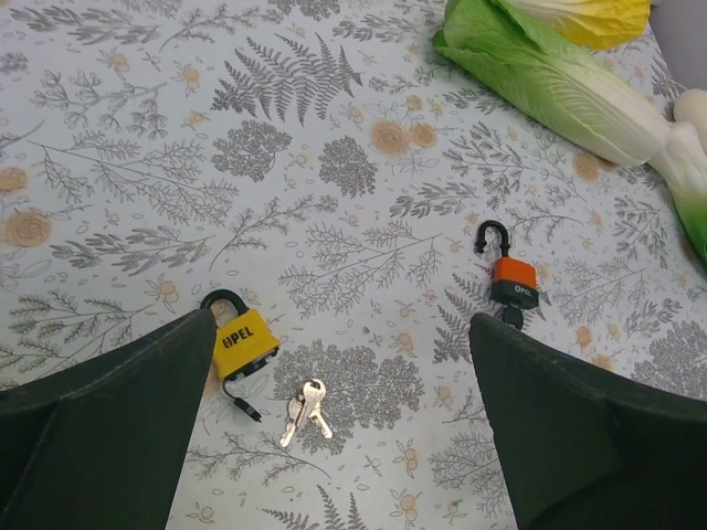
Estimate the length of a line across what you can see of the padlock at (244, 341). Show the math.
Physical span ~ 6.2 cm
Endpoints: (231, 292), (252, 372)
Apparent span = sqrt((252 - 231)**2 + (372 - 292)**2) = 83 px
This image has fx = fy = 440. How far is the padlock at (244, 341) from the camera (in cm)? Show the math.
Distance = focal length * physical span / apparent span = 440 * 6.2 / 83 = 32.9 cm
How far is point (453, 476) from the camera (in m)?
0.37
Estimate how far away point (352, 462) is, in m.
0.34
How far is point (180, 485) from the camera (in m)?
0.30
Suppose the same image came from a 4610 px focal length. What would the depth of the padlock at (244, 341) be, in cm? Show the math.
Distance = focal length * physical span / apparent span = 4610 * 6.2 / 83 = 344.4 cm
